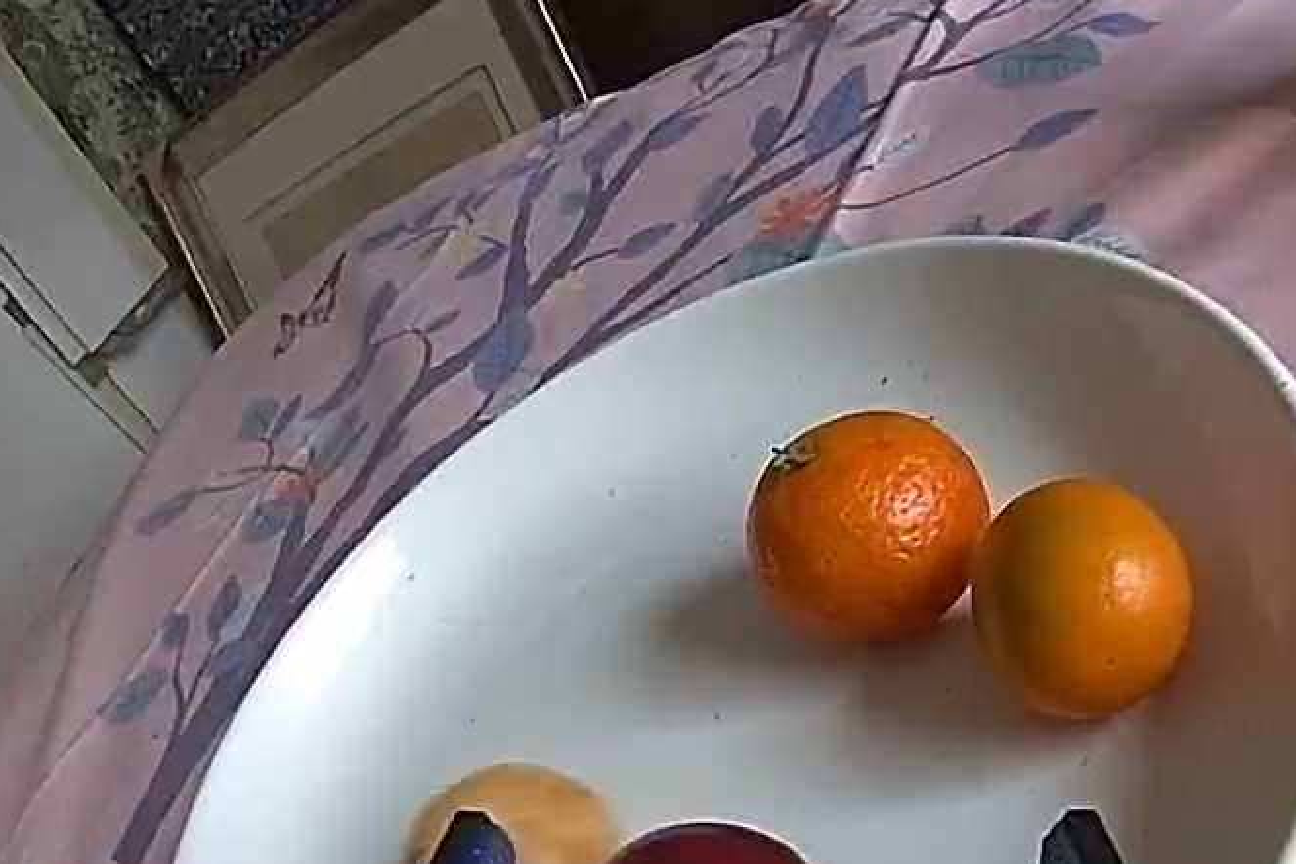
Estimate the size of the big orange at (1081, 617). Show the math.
Physical size ≈ 3.7 cm
Edges: (1081, 479), (1081, 716)
Size in the image = 716 − 479 = 237 px
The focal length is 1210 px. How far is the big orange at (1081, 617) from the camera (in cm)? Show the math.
Depth = focal length × physical size / size in the image = 1210 × 3.7 / 237 = 18.9 cm
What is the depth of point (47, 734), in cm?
42.6
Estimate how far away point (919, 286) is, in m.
0.278
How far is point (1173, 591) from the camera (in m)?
0.176
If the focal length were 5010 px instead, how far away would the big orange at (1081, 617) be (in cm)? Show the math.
Depth = focal length × physical size / size in the image = 5010 × 3.7 / 237 = 78.2 cm
